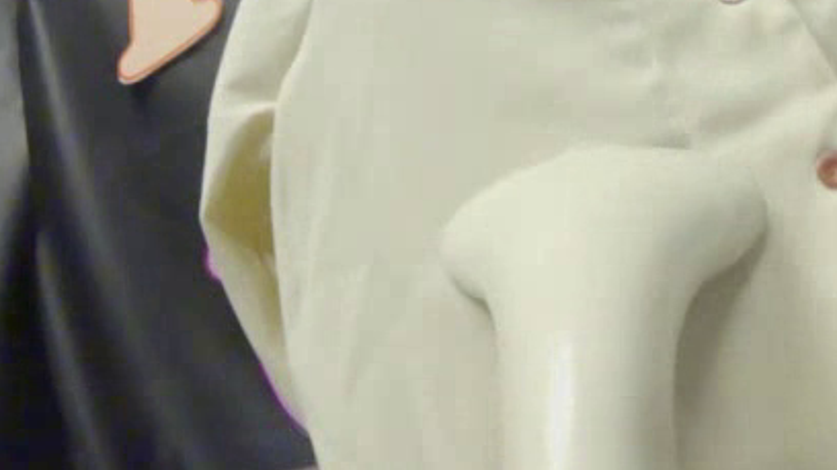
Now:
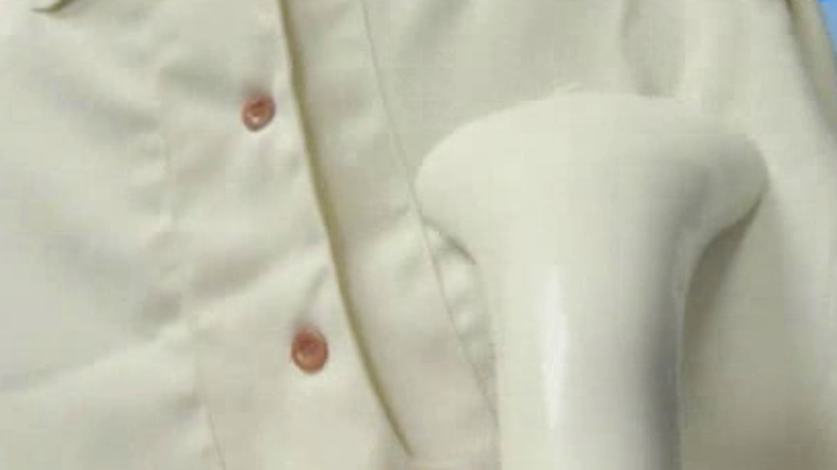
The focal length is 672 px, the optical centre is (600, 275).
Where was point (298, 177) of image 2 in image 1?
[796, 43]
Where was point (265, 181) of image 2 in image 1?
[764, 45]
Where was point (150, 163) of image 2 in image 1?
[626, 25]
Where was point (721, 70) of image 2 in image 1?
out of view
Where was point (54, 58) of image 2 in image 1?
out of view
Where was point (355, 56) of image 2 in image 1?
out of view
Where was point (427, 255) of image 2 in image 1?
out of view
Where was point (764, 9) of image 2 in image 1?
out of view
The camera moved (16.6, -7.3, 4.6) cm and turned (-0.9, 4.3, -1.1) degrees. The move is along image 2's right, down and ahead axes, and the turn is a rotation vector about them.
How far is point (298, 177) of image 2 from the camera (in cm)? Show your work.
In image 1: (796, 43)
Lens distortion: too large to triangulate
Estimated depth ≈ 21.0 cm
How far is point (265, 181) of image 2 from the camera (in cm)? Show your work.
In image 1: (764, 45)
Lens distortion: too large to triangulate
Estimated depth ≈ 21.1 cm
